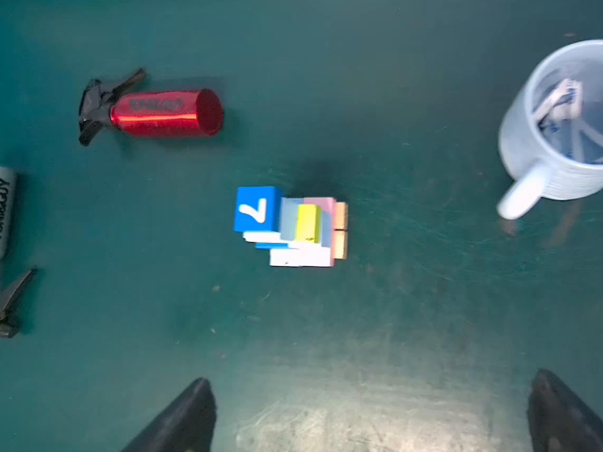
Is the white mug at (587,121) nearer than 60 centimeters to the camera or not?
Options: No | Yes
Yes
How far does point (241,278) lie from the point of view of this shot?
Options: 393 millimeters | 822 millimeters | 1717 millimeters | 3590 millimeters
393 millimeters
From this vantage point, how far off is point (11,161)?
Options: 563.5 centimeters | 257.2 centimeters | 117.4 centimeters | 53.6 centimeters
53.6 centimeters
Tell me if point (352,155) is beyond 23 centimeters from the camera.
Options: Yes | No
Yes
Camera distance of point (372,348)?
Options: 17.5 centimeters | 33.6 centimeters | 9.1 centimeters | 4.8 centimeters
33.6 centimeters
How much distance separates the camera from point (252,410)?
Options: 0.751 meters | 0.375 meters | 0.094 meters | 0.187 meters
0.375 meters
